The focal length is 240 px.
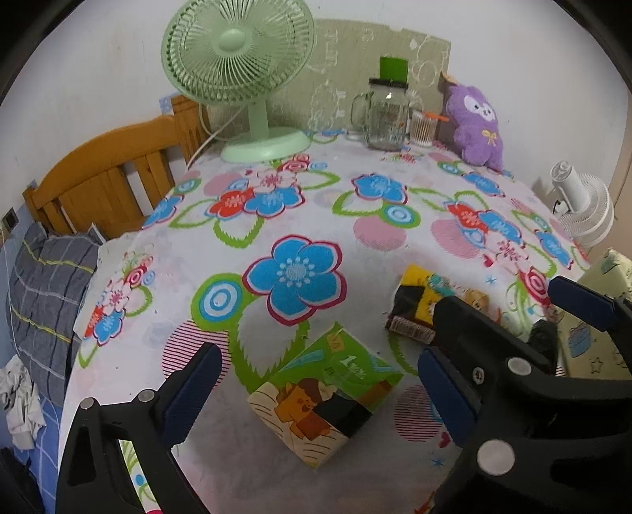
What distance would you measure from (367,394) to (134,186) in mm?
763

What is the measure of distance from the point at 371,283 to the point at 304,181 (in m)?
0.187

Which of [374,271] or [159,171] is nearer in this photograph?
[374,271]

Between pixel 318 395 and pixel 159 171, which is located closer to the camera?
pixel 318 395

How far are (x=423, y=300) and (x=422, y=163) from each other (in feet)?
1.056

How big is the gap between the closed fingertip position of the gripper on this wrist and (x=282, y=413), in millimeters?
45

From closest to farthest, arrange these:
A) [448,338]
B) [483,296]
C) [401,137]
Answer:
[448,338]
[483,296]
[401,137]

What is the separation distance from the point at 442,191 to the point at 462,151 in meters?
0.217

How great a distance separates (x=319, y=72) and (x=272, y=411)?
0.570 metres

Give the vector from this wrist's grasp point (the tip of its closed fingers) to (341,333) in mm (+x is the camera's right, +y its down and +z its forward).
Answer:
(13, -2, 6)

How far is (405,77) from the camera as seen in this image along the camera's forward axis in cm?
29.5

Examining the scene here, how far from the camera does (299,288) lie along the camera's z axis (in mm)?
189

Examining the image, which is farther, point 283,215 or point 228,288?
point 283,215

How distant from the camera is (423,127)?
408 mm

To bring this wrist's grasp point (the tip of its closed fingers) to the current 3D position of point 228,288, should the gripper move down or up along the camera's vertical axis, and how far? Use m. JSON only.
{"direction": "up", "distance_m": 0.024}

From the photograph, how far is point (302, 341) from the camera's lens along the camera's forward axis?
159 millimetres

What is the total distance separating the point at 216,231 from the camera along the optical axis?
238mm

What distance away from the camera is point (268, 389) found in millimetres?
112

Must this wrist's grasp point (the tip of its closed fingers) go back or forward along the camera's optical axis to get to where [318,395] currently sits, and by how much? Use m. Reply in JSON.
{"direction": "back", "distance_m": 0.020}

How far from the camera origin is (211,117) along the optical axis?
0.434 metres

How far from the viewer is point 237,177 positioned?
1.062 feet

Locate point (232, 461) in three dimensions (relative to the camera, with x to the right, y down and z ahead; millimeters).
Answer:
(-50, 107, 104)

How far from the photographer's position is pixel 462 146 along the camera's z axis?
392 mm

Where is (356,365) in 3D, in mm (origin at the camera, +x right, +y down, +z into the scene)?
(20, 47, 122)

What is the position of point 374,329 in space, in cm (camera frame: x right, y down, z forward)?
(3.9, 3.7, 16.4)

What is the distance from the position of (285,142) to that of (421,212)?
266mm

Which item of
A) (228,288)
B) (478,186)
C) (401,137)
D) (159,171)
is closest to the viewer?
(228,288)
